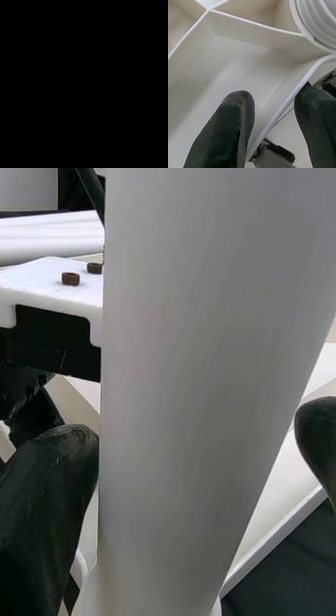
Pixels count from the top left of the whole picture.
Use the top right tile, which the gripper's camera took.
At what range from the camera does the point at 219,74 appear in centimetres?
13.1

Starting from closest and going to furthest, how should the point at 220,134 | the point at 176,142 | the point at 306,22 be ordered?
the point at 220,134, the point at 306,22, the point at 176,142

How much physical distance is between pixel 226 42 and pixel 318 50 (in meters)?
0.064

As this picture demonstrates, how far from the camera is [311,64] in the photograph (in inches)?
3.82

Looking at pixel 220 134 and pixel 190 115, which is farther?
pixel 190 115

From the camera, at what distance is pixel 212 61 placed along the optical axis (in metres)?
0.133

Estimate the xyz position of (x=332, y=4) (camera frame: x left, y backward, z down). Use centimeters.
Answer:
(-3.2, -7.7, -3.1)

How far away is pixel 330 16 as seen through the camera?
3.08 inches

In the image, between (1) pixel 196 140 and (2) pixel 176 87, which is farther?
(2) pixel 176 87

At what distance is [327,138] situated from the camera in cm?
6.3

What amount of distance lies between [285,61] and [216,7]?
0.054 metres

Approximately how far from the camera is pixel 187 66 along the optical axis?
129mm

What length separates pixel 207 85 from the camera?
129 millimetres

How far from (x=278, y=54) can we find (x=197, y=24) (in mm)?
55

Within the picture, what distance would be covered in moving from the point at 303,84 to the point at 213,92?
62 millimetres

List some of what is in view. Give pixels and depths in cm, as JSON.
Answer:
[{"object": "tabletop", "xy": [280, 111], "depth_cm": 9.4}]

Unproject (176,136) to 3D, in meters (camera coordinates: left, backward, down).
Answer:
(0.047, -0.125, 0.033)

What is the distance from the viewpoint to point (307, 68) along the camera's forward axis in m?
0.099
